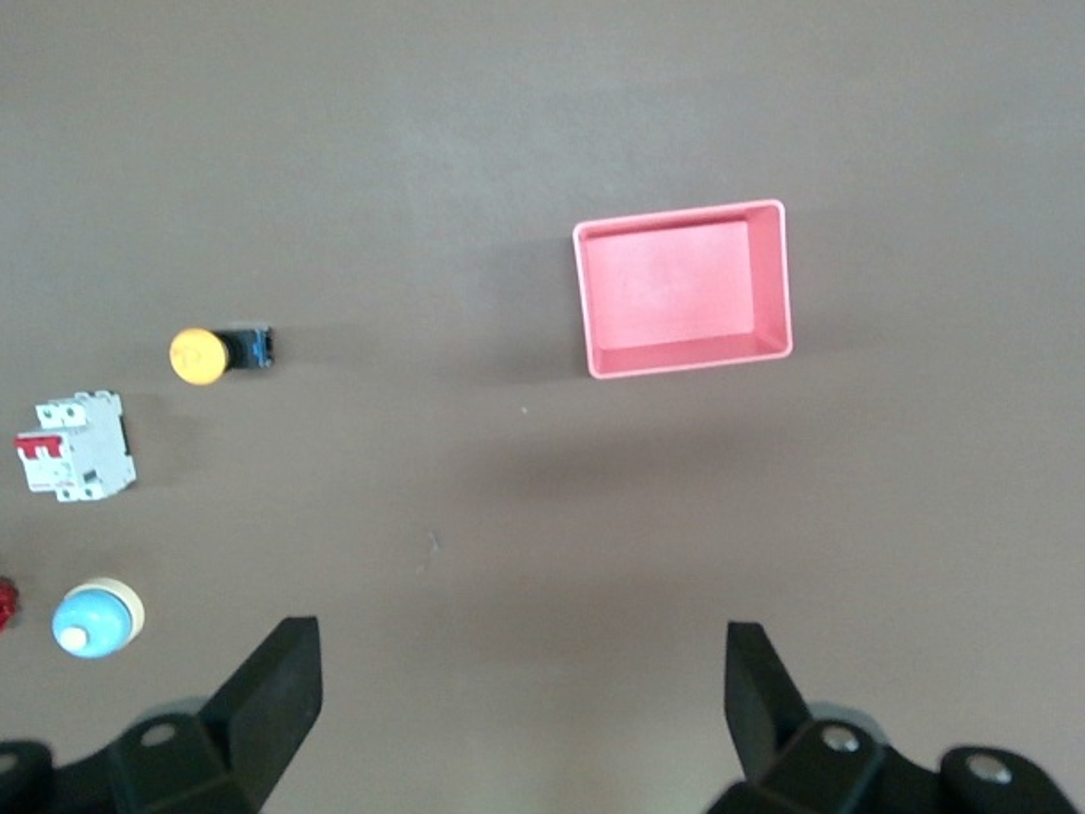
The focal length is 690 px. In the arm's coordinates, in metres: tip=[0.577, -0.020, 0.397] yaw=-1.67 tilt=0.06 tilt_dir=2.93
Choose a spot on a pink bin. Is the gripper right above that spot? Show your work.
Pink bin: at (684, 288)
Going straight down, the gripper lands at: (560, 376)
Offset right in the image ≈ 0.099 m
Offset up in the image ≈ 0.068 m
Image right, in the arm's axes = (cos(yaw), sin(yaw)) = (cos(-1.67), sin(-1.67)) = (-0.099, -0.995)
Image up, in the arm's axes = (-sin(yaw), cos(yaw)) = (0.995, -0.099)
Move = offset right · image right + offset up · image up = 0.099 · (-0.099, -0.995) + 0.068 · (0.995, -0.099) = (0.058, -0.105) m
Target = tip + move = (0.577, -0.020) + (0.058, -0.105) = (0.635, -0.125) m
Distance to move = √(0.058² + (-0.105)²) = 0.120 m
Lined up (within 0.02 m)? 0.120 ≥ 0.02, so no
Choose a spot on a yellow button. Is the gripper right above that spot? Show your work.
Yellow button: at (200, 357)
Going straight down, the gripper lands at: (560, 376)
Offset right in the image ≈ -0.246 m
Offset up in the image ≈ 0.030 m
Image right, in the arm's axes = (cos(yaw), sin(yaw)) = (cos(-1.67), sin(-1.67)) = (-0.099, -0.995)
Image up, in the arm's axes = (-sin(yaw), cos(yaw)) = (0.995, -0.099)
Move = offset right · image right + offset up · image up = -0.246 · (-0.099, -0.995) + 0.030 · (0.995, -0.099) = (0.054, 0.242) m
Target = tip + move = (0.577, -0.020) + (0.054, 0.242) = (0.631, 0.222) m
Distance to move = √(0.054² + 0.242²) = 0.248 m
Lined up (within 0.02 m)? 0.248 ≥ 0.02, so no
